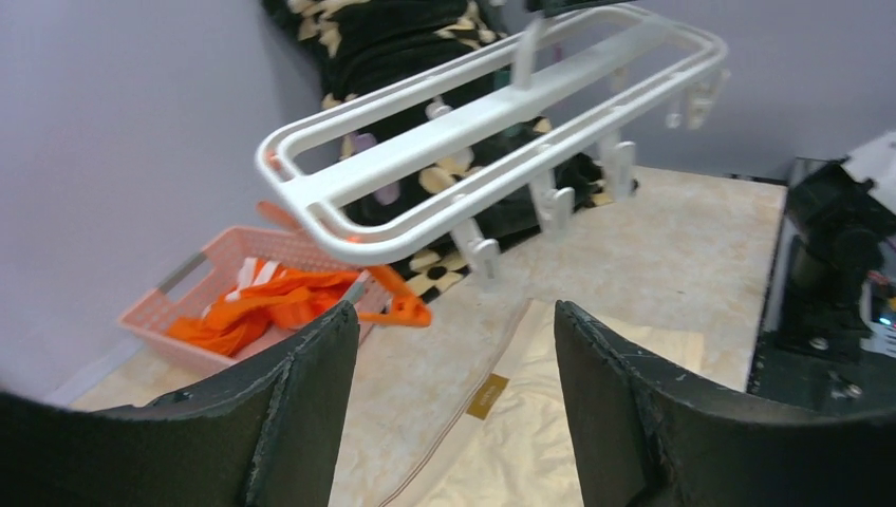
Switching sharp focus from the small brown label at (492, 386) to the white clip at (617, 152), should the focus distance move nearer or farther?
nearer
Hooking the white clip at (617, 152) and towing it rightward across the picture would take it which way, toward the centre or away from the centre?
away from the centre
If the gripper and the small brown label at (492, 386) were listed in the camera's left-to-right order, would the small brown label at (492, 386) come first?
no
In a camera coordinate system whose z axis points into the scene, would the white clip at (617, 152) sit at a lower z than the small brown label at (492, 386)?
yes
